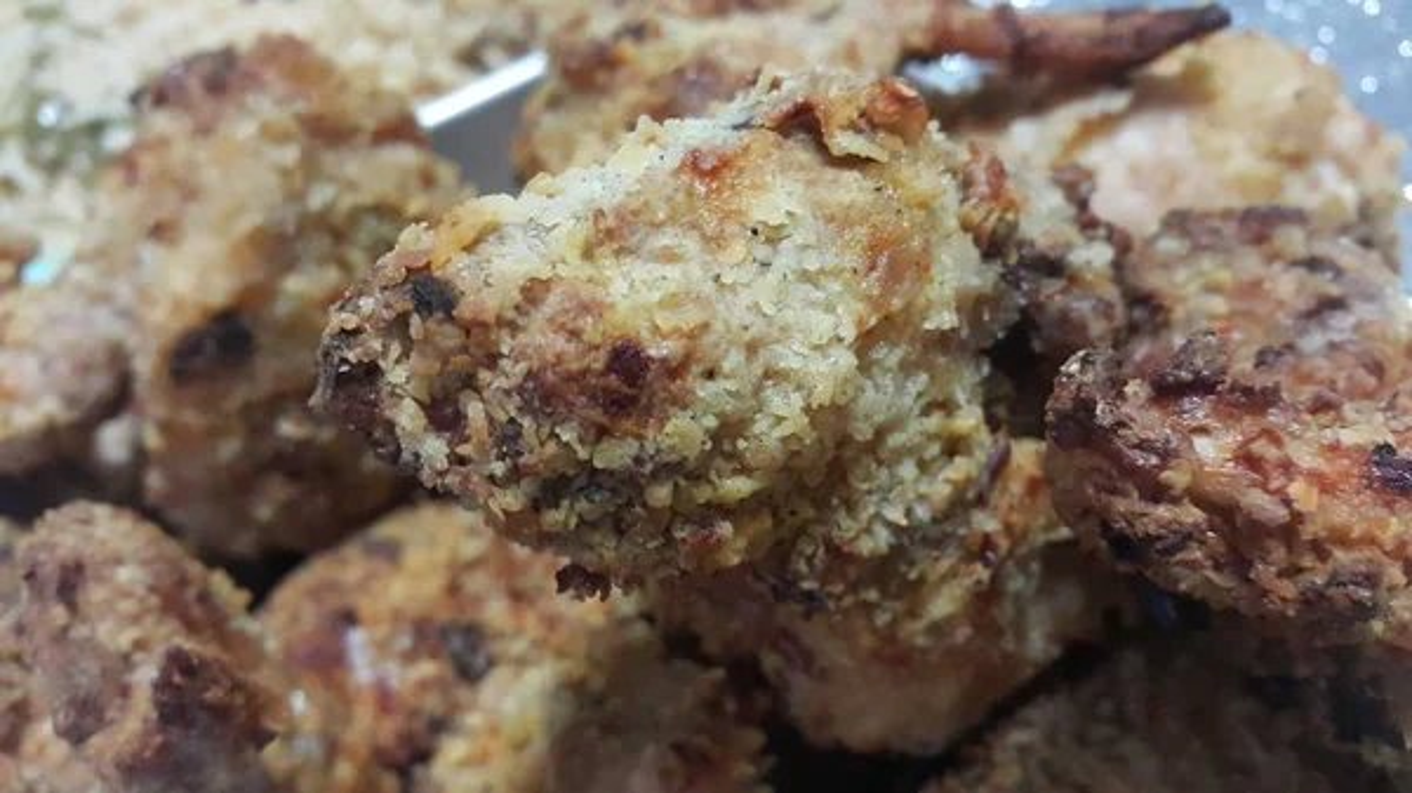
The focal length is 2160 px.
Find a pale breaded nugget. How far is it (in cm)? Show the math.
Location: (744, 377)
Endpoints: (384, 264), (1062, 532)
Size in pixels = √((1062 − 384)² + (532 − 264)²) = 729 px
Physical size ≈ 6.0 cm
Depth = focal length × physical size / size in pixels = 2160 × 6.0 / 729 = 17.8 cm
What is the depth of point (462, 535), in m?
0.251
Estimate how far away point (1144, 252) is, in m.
0.217
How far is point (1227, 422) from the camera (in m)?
0.182
